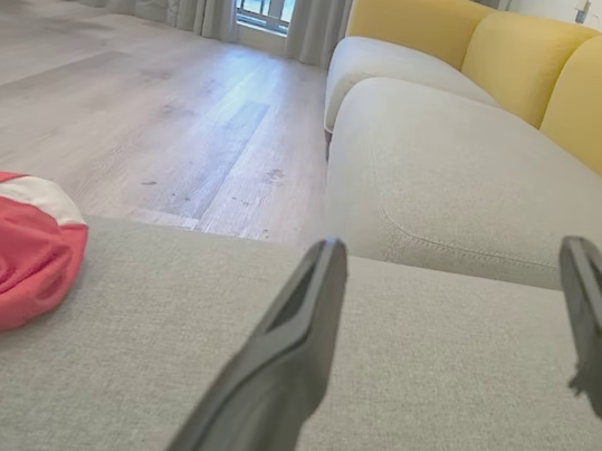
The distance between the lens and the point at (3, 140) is 149 centimetres.
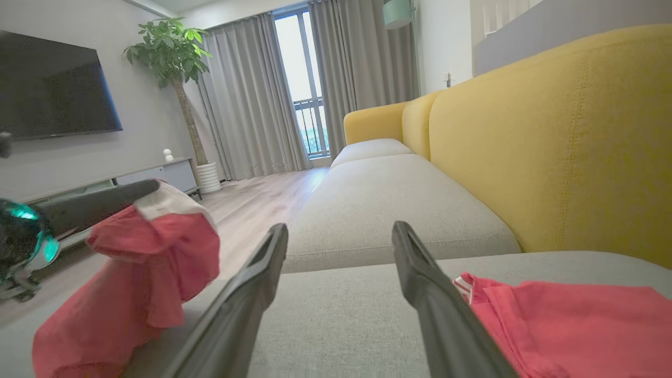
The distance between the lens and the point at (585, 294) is 23 centimetres.
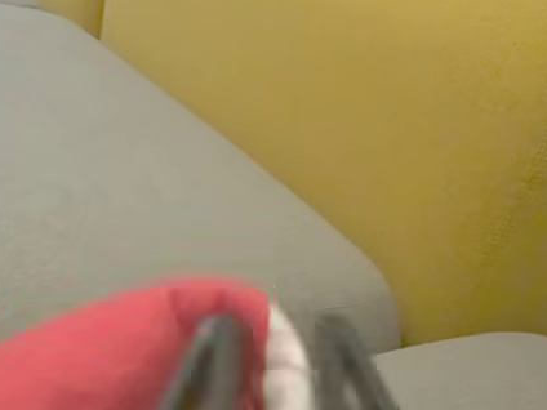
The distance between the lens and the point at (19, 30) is 110 centimetres.
